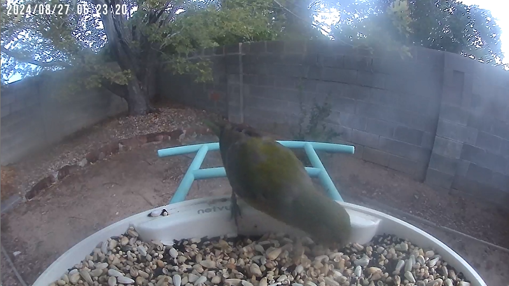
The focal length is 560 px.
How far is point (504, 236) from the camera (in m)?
3.525
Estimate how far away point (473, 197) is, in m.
3.641
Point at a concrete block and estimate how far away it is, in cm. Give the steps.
Pixel: (403, 149)
Opposite edges: (378, 142), (429, 157)
Size in the image = √((429 − 378)² + (157 − 142)²) = 53 px
True size ≈ 38.0 cm
Depth = focal length × true size ÷ size in the image = 560 × 38.0 ÷ 53 = 401.5 cm
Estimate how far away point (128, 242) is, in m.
2.458
